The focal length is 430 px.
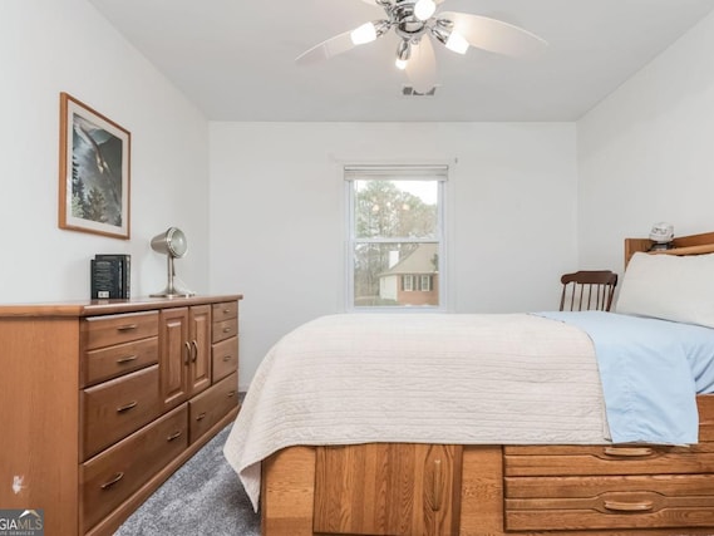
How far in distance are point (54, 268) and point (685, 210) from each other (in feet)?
10.9

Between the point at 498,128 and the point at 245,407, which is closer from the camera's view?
the point at 245,407

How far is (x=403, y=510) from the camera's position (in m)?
1.48

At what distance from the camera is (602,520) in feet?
4.85

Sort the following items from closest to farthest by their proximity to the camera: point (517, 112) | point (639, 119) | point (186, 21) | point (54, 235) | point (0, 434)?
point (0, 434), point (54, 235), point (186, 21), point (639, 119), point (517, 112)

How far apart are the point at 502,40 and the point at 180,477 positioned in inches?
94.2

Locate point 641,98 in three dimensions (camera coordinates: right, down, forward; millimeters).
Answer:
(1887, -1122, 2811)

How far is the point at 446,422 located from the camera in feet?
4.81

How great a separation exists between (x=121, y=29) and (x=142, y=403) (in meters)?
2.04

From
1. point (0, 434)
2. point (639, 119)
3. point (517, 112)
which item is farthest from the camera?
point (517, 112)

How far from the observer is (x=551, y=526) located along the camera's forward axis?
148 centimetres

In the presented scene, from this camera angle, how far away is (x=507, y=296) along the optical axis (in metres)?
3.72

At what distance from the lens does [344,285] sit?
3767mm

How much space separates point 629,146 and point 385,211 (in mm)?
1899

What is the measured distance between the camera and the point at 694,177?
2377 mm

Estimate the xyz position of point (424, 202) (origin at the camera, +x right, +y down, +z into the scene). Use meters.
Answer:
(0.61, -0.59, 3.85)

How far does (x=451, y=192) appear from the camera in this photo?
374 centimetres

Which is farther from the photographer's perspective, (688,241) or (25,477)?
(688,241)

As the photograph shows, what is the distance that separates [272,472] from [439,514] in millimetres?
591

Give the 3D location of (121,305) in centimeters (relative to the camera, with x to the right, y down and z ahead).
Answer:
(-90, 14, 167)

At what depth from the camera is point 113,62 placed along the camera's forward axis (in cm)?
241

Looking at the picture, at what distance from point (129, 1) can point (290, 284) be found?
2.23m
